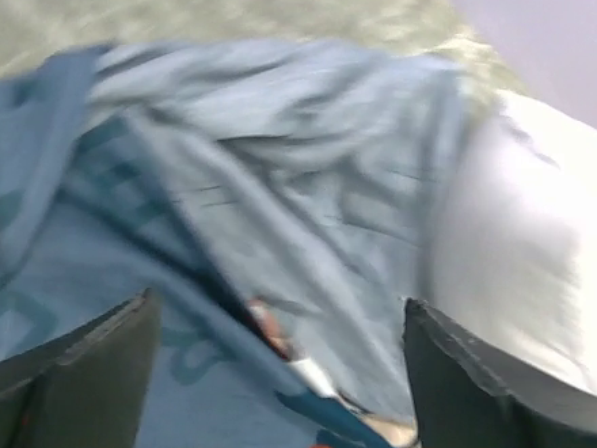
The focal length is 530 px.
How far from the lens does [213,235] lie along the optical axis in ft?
1.01

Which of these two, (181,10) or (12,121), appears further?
(181,10)

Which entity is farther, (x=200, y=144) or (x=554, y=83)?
(x=554, y=83)

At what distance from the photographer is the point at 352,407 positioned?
0.34 metres

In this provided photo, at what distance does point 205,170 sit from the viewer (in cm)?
31.0

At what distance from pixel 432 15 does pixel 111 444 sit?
1.814ft

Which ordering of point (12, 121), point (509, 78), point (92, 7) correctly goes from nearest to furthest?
1. point (12, 121)
2. point (92, 7)
3. point (509, 78)

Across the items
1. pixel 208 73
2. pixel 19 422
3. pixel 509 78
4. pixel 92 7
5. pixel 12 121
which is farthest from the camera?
pixel 509 78

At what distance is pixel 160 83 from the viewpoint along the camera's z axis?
0.976ft

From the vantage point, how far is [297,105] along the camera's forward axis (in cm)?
34.0

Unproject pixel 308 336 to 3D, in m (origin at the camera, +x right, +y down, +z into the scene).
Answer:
(0.006, 0.071, 0.335)

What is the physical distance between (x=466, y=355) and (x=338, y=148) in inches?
10.65

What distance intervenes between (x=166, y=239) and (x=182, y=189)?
3.0cm

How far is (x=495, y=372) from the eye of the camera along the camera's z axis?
0.09 meters

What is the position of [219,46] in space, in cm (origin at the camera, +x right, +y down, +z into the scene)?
(-4.7, -10.5, 32.0)

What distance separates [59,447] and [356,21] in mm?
482

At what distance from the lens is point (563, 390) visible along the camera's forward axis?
8.4cm

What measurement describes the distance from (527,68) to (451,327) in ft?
1.93

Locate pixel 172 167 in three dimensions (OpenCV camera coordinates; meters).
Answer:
(-0.071, -0.031, 0.301)

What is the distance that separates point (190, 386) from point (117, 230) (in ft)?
0.33

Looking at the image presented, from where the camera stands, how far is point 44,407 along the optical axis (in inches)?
3.30

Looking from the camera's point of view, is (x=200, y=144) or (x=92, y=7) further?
(x=92, y=7)

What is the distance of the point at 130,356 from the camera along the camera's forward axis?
4.93 inches
